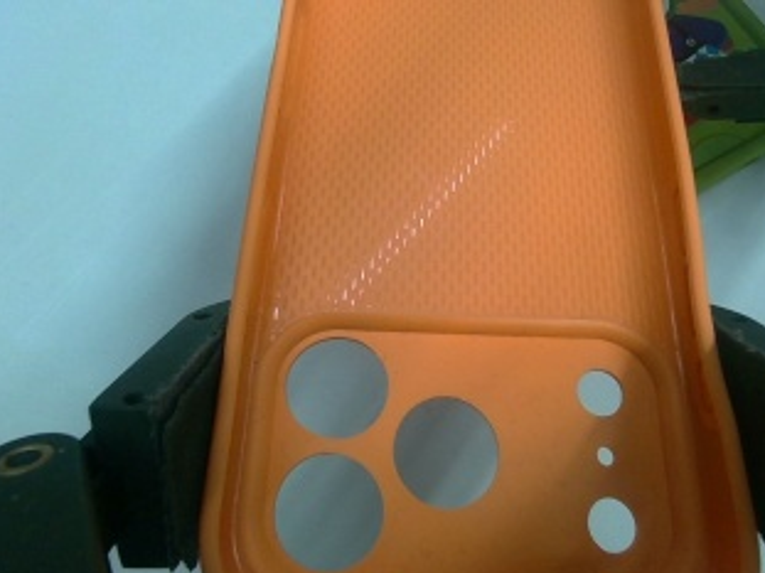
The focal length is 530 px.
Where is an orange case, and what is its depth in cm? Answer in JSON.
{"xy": [473, 234], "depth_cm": 8.7}
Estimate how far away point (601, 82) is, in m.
0.097
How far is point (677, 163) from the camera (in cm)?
8.6
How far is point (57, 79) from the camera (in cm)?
18.7
